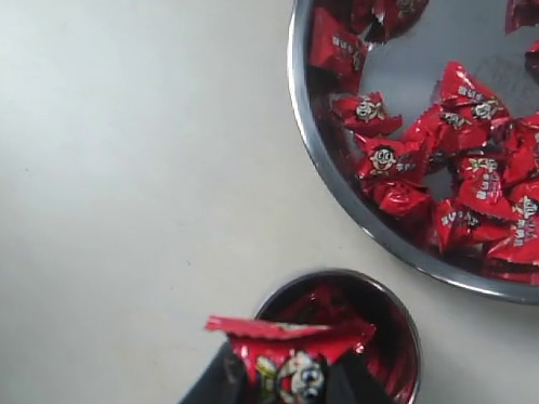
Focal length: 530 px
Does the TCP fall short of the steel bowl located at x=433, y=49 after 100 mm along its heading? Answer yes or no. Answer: yes
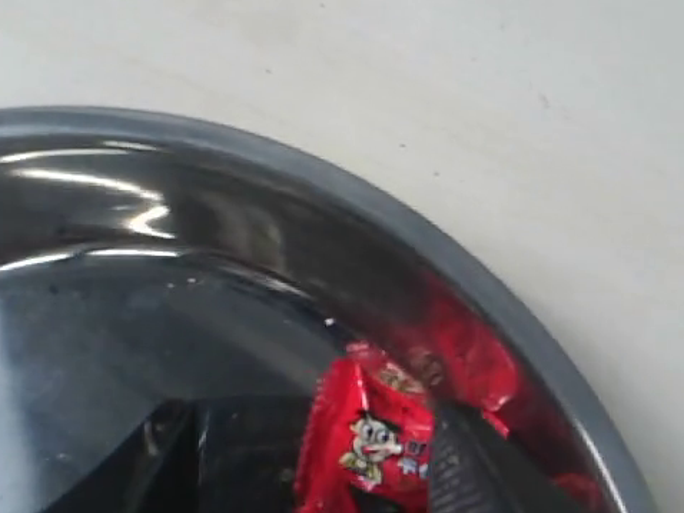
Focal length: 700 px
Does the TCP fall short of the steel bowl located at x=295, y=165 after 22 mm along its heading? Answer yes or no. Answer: yes
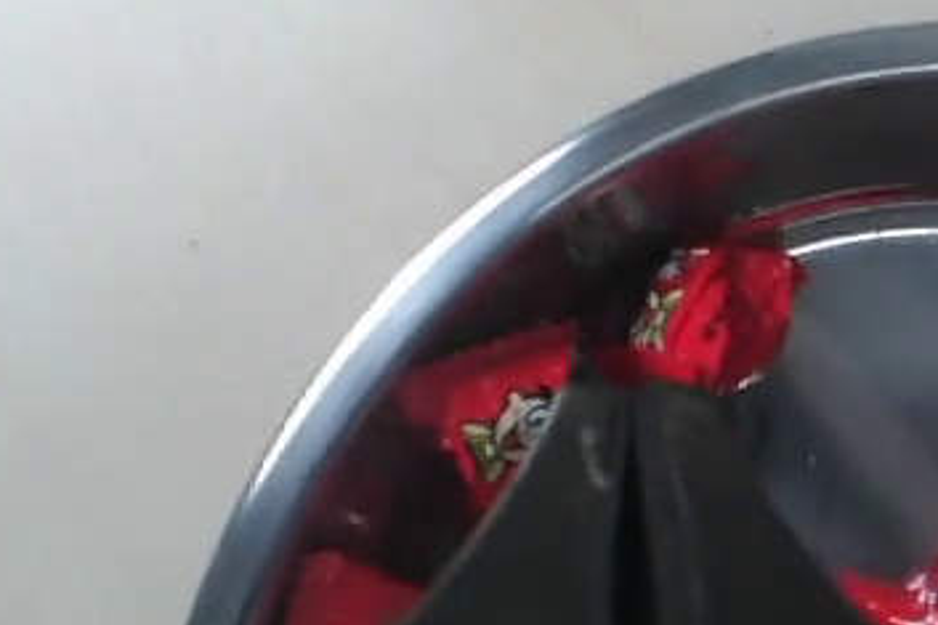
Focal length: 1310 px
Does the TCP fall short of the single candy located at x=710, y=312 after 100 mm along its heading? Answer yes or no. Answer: no
